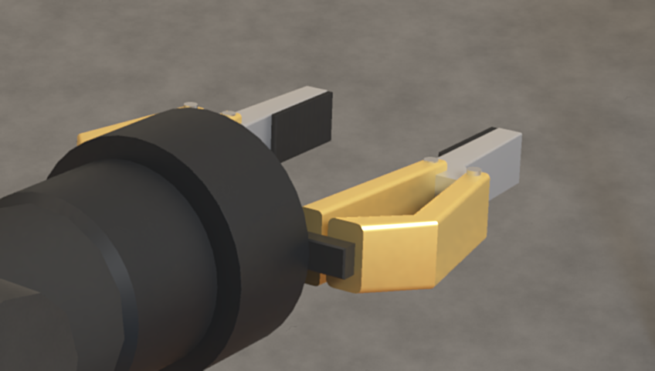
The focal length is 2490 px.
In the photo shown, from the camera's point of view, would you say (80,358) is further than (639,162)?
No

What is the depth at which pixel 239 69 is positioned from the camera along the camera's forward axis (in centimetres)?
261.2

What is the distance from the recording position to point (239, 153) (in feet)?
2.288

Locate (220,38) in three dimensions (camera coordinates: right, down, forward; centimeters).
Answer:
(-11.5, -15.8, 266.7)

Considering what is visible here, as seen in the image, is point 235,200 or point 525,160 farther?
point 525,160

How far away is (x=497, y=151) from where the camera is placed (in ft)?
2.567

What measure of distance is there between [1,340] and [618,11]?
7.202 ft

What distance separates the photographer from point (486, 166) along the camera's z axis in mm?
777

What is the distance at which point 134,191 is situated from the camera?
2.203 feet

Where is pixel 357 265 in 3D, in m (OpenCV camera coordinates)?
(0.008, 0.023, 0.708)

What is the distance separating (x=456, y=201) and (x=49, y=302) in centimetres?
16.5

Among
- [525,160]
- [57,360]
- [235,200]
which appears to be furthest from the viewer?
[525,160]

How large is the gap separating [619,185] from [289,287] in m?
1.761

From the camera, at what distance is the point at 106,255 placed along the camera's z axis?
650 mm

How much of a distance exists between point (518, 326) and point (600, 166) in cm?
28.6

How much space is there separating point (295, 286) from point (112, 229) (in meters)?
0.074

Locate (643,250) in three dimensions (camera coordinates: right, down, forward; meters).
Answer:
(0.299, 0.061, 2.347)

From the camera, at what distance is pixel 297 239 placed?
0.703 m

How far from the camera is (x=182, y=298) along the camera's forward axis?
26.33 inches

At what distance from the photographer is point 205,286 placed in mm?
677

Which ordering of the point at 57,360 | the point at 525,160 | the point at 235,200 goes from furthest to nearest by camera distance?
the point at 525,160 > the point at 235,200 > the point at 57,360

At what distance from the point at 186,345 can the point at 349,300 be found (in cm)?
159.1
